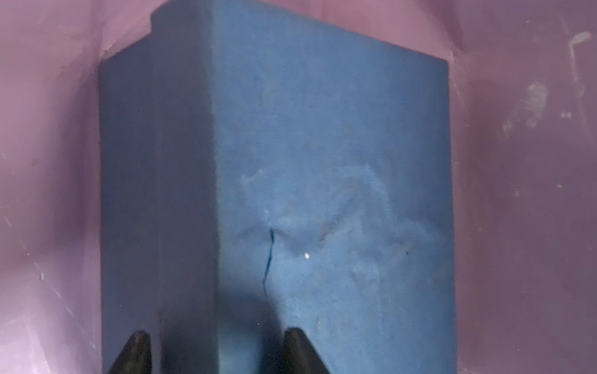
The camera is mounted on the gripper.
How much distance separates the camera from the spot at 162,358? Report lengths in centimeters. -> 8
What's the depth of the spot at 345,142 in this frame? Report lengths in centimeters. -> 11
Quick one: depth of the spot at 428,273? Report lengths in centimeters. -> 16
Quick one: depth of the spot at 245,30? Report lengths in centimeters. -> 8
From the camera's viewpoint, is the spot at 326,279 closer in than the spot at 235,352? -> No
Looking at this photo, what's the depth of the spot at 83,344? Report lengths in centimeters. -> 13
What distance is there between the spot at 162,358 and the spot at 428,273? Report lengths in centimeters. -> 11
